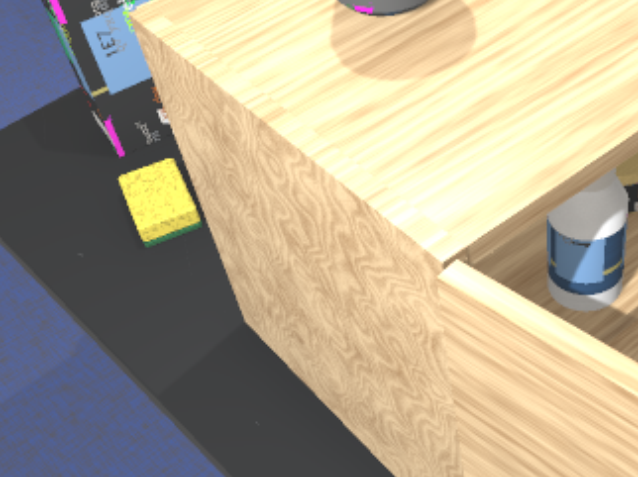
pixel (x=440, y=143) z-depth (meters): 0.479
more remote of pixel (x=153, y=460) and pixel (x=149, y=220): pixel (x=153, y=460)
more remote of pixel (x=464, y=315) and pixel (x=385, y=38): pixel (x=385, y=38)
